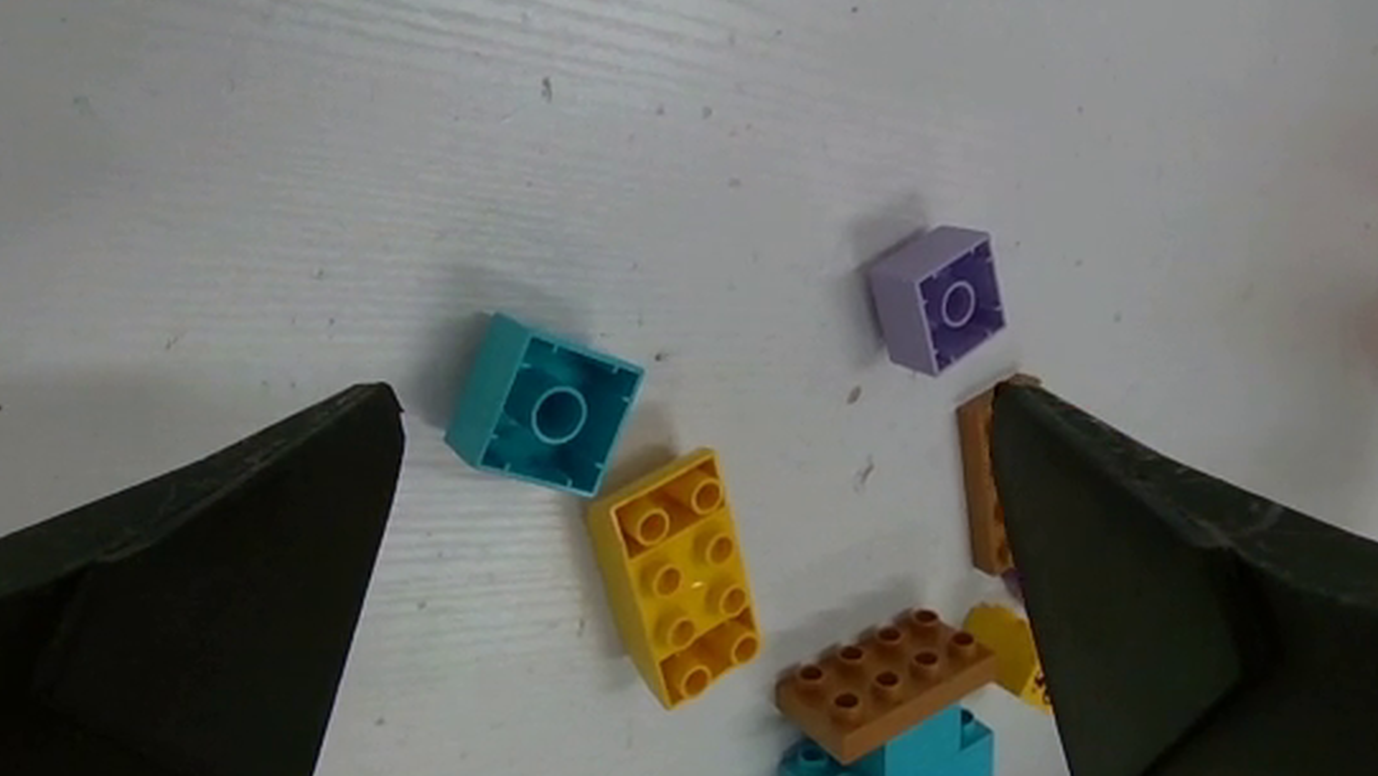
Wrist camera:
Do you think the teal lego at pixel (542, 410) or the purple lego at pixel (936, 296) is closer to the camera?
the teal lego

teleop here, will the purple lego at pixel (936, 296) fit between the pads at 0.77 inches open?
no

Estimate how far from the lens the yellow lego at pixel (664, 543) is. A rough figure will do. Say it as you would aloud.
ten inches

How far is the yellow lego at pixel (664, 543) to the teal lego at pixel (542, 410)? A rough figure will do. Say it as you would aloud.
two inches

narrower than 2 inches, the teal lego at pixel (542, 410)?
yes

